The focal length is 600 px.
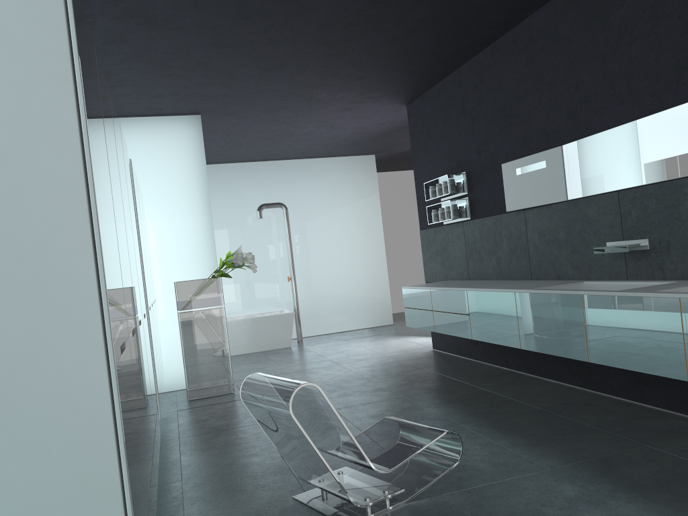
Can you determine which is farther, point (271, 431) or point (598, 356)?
point (598, 356)

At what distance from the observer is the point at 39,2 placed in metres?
1.86

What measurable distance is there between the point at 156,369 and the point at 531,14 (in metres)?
4.99

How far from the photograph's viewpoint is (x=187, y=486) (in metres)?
4.37

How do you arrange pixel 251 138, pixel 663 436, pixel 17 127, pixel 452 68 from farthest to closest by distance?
pixel 251 138
pixel 452 68
pixel 663 436
pixel 17 127

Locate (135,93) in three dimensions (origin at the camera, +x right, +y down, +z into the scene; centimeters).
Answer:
(-249, -212, 711)

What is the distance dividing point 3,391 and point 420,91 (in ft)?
24.7

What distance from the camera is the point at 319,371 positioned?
334 inches

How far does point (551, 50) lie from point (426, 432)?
3.98 m

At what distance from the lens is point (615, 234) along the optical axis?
5222mm

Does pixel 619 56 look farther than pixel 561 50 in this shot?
No

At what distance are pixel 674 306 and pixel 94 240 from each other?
347cm

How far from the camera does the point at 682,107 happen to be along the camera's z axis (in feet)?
14.4

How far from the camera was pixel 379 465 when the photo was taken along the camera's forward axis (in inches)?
145

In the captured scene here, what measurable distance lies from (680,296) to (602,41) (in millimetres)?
2563

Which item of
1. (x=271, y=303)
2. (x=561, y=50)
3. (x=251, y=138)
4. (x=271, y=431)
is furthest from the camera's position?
(x=271, y=303)

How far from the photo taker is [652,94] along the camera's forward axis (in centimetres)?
469

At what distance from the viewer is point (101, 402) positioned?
1890 mm

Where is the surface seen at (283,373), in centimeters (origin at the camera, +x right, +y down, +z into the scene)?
(-87, 148, 858)

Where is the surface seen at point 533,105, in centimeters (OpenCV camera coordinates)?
(196, -172, 616)

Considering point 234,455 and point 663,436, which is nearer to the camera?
point 663,436

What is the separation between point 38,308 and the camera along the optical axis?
6.05 ft

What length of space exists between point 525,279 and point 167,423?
4201 millimetres
